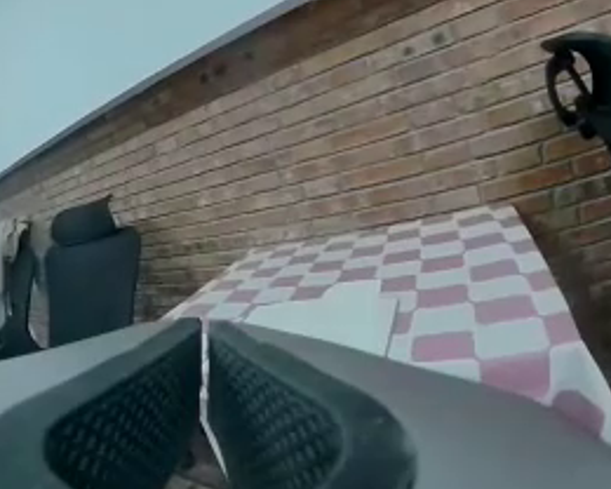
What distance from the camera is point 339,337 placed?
23.17 inches

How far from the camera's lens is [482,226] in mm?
834

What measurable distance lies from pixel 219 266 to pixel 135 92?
2.376 feet

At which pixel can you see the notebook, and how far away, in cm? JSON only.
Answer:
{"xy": [332, 318], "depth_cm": 65.6}

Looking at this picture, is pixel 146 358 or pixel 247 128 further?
pixel 247 128

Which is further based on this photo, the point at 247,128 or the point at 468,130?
the point at 247,128

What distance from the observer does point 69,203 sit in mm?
1583

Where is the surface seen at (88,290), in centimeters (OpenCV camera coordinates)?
(-78.6, 21.0, 118.9)

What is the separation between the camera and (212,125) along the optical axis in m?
1.130

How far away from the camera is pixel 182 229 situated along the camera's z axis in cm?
133.9

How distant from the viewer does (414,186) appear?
3.251ft

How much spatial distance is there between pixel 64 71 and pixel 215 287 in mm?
1106

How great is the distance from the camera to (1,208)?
1.959 metres

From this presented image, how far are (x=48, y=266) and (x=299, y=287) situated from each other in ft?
3.619

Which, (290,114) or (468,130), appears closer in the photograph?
(468,130)

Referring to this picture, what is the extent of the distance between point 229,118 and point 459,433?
3.789ft

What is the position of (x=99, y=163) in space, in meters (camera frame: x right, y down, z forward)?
(-0.921, -0.335, 1.396)

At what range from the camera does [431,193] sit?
98.5 centimetres
